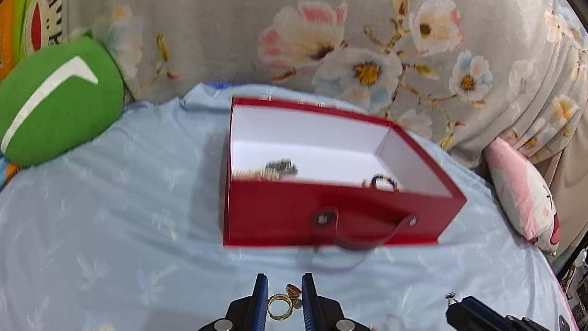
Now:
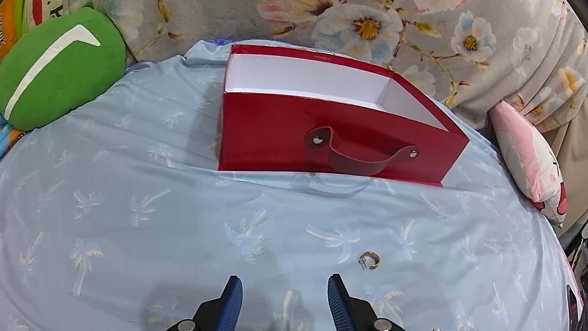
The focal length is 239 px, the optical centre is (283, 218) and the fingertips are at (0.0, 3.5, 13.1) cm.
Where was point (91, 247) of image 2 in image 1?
[103, 323]
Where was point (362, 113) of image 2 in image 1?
[366, 193]
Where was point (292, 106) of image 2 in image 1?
[298, 190]
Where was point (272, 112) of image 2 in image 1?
[278, 195]
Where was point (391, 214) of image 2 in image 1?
[390, 284]
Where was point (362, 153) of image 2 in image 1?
[364, 229]
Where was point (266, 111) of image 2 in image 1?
[272, 195]
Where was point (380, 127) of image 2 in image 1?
[382, 201]
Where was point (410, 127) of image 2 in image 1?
[411, 199]
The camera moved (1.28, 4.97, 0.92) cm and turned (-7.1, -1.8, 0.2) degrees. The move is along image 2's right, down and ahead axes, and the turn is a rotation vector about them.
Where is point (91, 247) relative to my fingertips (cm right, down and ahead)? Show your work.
Same point in image 1: (103, 323)
Lens distortion: too large to triangulate
Depth by eye: about 16.1 cm
Right of the camera: about -17.3 cm
Down from the camera: about 2.6 cm
From the fingertips = (right, down, depth) - fingertips = (-17.3, 2.6, 16.1) - (0.0, 3.5, 13.1) = (-17.3, -0.9, 3.0) cm
Would closing now pinch that exact spot? no
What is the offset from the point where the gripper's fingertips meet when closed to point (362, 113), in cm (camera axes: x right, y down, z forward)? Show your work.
Same point in image 1: (366, 193)
Lens distortion: too large to triangulate
Depth by eye: about 20.9 cm
Right of the camera: about 7.7 cm
Down from the camera: about -10.3 cm
From the fingertips = (right, down, depth) - fingertips = (7.7, -10.3, 20.9) - (0.0, 3.5, 13.1) = (7.7, -13.8, 7.8) cm
Would closing now pinch that exact spot? no
